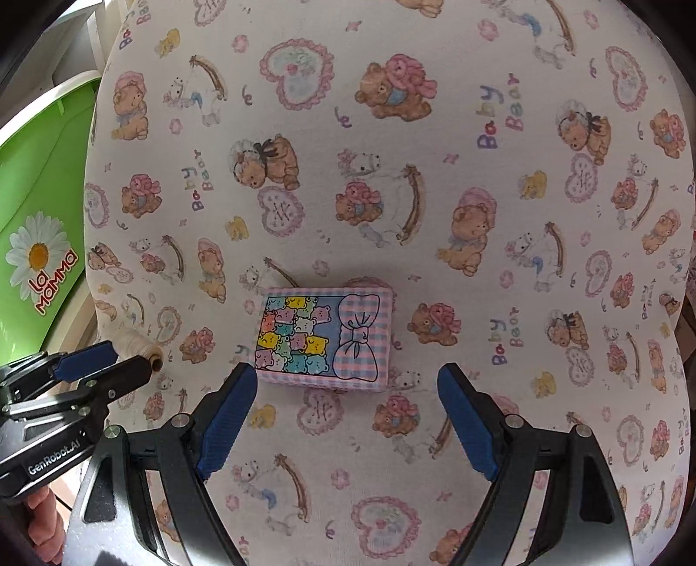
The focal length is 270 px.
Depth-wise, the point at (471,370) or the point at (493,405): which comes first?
The point at (493,405)
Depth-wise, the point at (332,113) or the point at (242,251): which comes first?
The point at (332,113)
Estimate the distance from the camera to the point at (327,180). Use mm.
~120 millimetres
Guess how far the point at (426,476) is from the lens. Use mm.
~105 millimetres
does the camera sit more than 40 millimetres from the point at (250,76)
Yes
